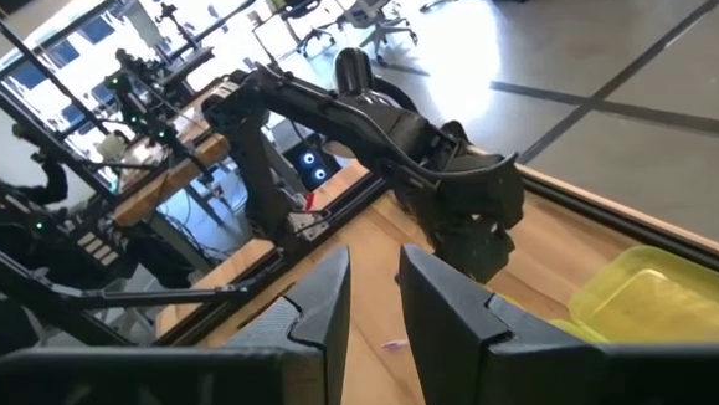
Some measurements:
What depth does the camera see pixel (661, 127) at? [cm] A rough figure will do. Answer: Approx. 172 cm.
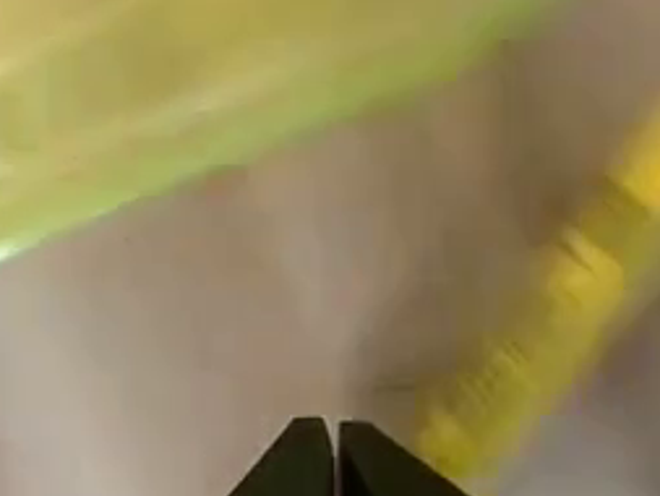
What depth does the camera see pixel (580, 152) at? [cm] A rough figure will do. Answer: Approx. 10 cm.
